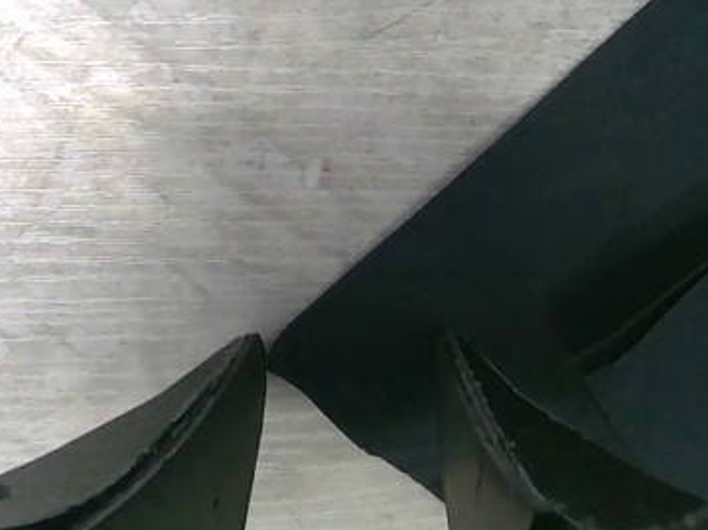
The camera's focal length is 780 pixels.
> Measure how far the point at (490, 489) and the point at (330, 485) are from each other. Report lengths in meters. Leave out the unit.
0.097
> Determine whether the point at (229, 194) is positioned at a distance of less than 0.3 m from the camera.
yes
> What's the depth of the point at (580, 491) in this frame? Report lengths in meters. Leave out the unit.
0.076
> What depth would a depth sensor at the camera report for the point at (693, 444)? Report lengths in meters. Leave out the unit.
0.165
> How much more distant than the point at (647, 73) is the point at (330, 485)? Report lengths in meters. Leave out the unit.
0.041
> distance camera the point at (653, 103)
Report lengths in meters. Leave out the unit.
0.134
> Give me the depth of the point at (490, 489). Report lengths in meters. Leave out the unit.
0.081
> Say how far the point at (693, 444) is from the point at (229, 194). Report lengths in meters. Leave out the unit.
0.112
